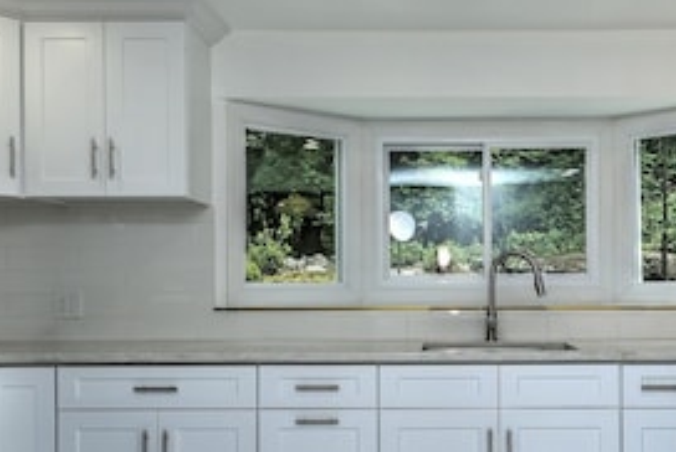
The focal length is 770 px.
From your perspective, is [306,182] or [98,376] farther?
[306,182]

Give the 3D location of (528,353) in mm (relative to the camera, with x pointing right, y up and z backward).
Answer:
(688, -462, -2669)

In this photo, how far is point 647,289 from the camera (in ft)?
11.0

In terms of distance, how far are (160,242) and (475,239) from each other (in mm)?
1405

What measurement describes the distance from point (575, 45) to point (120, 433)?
2.37 metres

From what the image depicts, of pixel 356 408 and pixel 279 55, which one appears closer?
pixel 356 408

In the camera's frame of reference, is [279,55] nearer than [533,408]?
No

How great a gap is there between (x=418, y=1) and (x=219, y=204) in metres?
1.21

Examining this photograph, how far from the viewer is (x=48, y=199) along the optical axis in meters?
3.27

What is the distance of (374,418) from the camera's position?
2750 millimetres

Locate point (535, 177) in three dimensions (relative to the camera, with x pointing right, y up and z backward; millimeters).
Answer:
(947, 228, -3572)

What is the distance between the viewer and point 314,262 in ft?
11.8

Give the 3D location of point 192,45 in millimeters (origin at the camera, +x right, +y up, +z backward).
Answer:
(-553, 709, -3262)

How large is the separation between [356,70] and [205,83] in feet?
2.08

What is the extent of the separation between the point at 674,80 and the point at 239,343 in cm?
214

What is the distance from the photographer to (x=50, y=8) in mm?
3204

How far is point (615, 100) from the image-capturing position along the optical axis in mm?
3245

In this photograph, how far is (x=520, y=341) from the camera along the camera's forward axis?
3.23 meters

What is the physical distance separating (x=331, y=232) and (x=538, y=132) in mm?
1077

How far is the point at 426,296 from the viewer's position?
356 cm

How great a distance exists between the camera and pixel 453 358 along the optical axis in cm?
273
